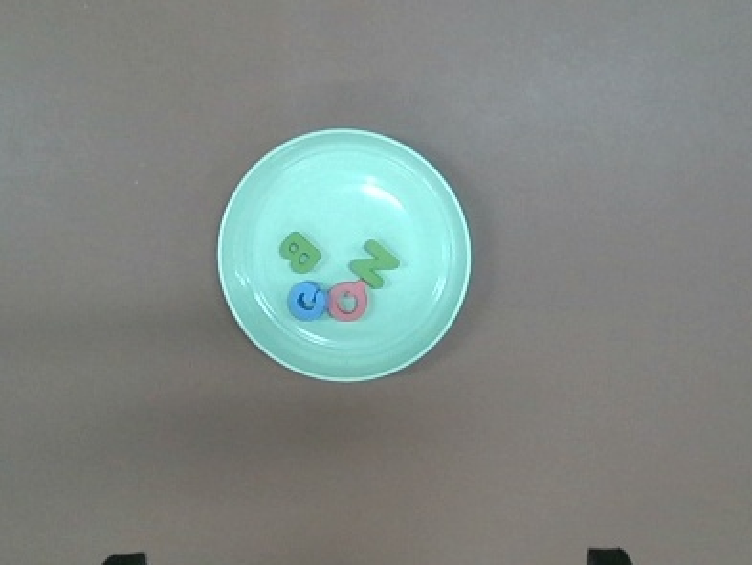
In the real world, how wide is the green plate at <343, 242>, in millimeters? Roughly is fine. Tell me briefly. Probably around 197 mm.
